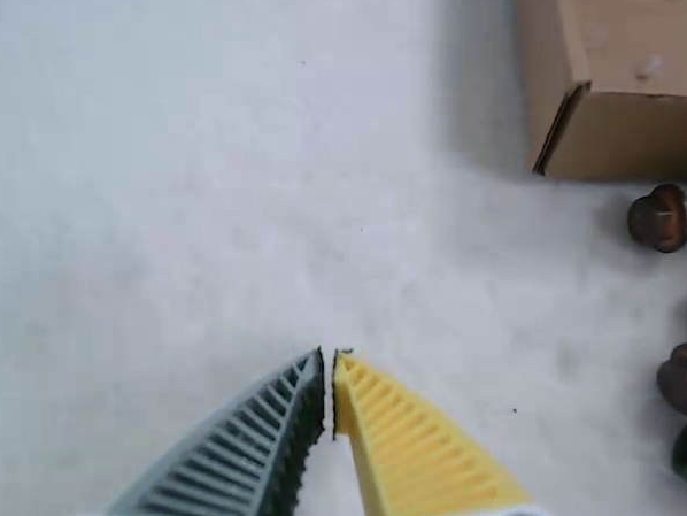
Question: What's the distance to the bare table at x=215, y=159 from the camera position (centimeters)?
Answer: 19.5 cm

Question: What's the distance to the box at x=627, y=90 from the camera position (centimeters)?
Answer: 14.0 cm

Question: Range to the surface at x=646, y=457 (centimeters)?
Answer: 14.5 cm

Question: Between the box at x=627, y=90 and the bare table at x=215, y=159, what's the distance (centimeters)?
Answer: 13.7 cm

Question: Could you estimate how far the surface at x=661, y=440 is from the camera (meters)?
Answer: 0.146 m

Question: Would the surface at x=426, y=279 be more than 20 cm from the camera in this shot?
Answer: no

